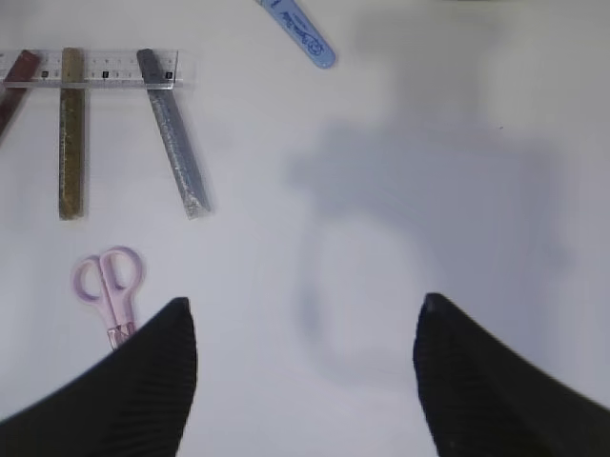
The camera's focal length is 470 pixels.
### how far apart the point at x=372, y=438 and the point at x=4, y=87
In millimetres, please.
372 mm

### In this picture, how far from the camera is the point at x=335, y=17? In millimetres, please.
332 mm

### Tell me if the point at x=4, y=87 is beyond 200 mm from the camera.
yes

### If I'm looking through this camera, how far away is the point at x=80, y=412? In millimetres, please.
70 mm

